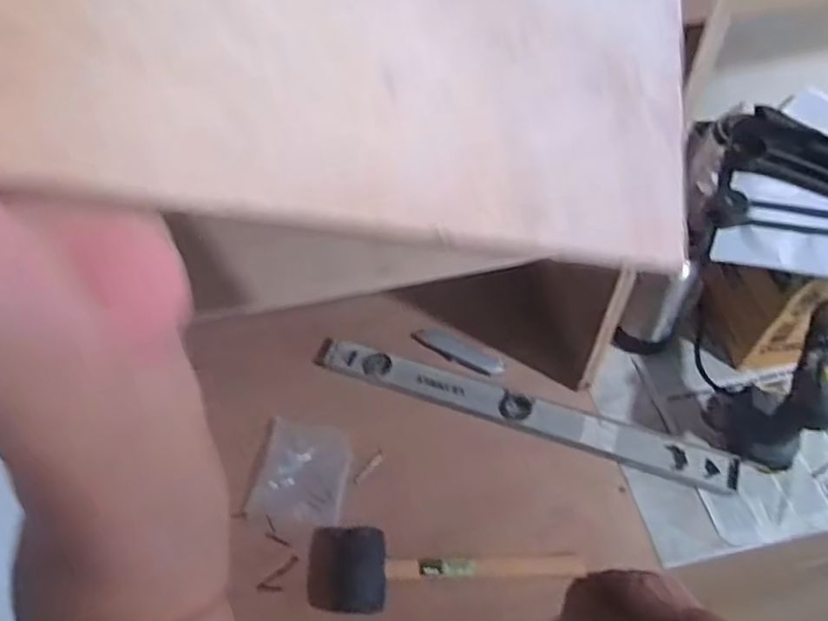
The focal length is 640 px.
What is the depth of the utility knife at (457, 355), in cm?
102.3
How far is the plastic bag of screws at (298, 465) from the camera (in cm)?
91.4
